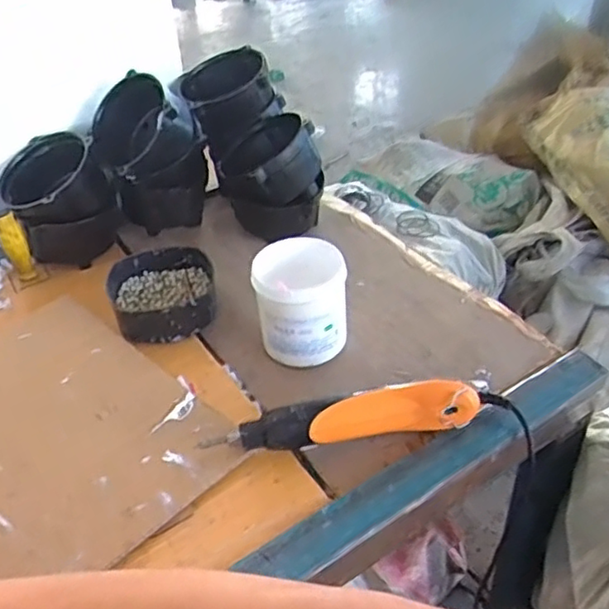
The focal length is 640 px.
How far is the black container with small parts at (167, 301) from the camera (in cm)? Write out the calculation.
Edge pixels: (107, 294), (215, 294)
Physical span across the view ≈ 12.5 cm
Apparent span = 215 - 107 = 108 px
Distance from the camera = focal length · physical span / apparent span = 640 · 12.5 / 108 = 74.1 cm
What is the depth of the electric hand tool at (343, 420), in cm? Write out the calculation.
Edge pixels: (200, 443), (482, 406)
Physical span across the view ≈ 26.3 cm
Apparent span = √((482 - 200)² + (443 - 406)²) = 284 px
Distance from the camera = focal length · physical span / apparent span = 640 · 26.3 / 284 = 59.3 cm
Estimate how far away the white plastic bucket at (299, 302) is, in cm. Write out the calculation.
Edge pixels: (300, 237), (300, 368)
Physical span across the view ≈ 13.8 cm
Apparent span = 368 - 237 = 131 px
Distance from the camera = focal length · physical span / apparent span = 640 · 13.8 / 131 = 67.4 cm
